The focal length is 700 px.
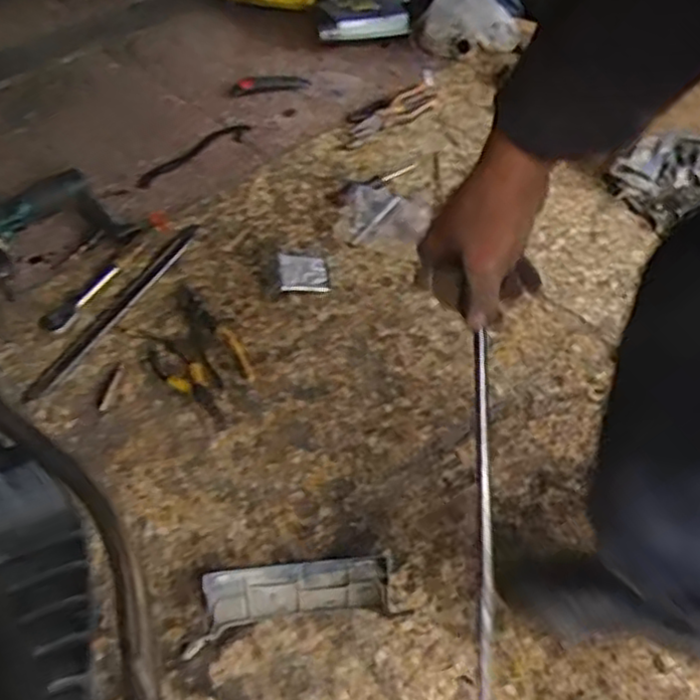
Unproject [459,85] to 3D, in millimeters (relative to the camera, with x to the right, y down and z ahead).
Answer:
(237, -575, 1529)

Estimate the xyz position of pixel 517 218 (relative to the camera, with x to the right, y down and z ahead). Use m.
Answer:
(0.109, -0.085, 0.457)

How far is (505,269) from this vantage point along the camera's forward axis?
46.7 centimetres

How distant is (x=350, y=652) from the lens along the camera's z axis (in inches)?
30.00

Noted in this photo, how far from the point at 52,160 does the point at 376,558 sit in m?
0.944

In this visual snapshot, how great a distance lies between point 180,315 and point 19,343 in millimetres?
228

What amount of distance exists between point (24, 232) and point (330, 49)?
81.2cm

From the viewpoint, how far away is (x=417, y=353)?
1033 millimetres

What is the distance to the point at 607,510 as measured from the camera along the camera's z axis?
0.592 metres

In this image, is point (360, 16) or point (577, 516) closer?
point (577, 516)

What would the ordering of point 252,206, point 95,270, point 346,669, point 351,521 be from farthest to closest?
point 252,206 > point 95,270 > point 351,521 > point 346,669

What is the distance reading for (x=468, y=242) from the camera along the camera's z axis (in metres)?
0.457

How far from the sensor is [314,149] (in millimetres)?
1339

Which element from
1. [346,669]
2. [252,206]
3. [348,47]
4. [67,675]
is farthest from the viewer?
[348,47]

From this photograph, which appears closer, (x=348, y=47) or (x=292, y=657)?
(x=292, y=657)

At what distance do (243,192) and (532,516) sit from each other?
733 millimetres

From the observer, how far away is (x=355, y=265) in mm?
1141

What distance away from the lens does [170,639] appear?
76.7 centimetres

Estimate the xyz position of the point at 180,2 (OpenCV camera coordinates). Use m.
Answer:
(-0.409, -0.840, 1.697)

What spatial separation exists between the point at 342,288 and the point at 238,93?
0.606m

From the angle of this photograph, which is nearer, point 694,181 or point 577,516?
point 577,516

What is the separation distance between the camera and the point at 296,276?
109.8cm

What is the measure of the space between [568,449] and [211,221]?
2.223 ft
